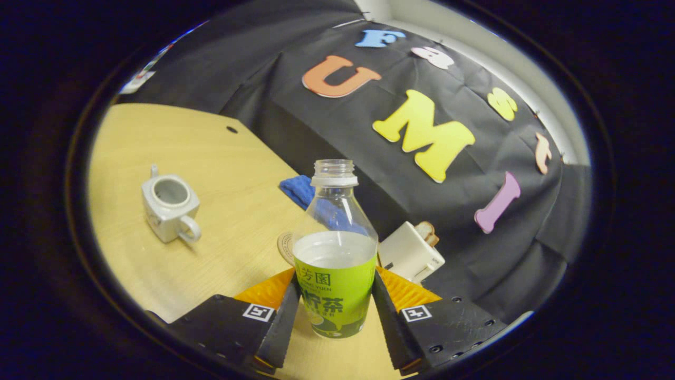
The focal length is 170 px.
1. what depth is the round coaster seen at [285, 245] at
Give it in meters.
Around 0.266 m
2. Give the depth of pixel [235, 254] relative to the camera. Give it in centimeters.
Around 18.3 cm
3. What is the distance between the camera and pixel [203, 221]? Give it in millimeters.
Around 184 mm
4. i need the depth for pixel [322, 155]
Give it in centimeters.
Around 59.3 cm
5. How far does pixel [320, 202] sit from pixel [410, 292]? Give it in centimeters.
Around 9.3 cm
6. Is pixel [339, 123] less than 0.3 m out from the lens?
Nope
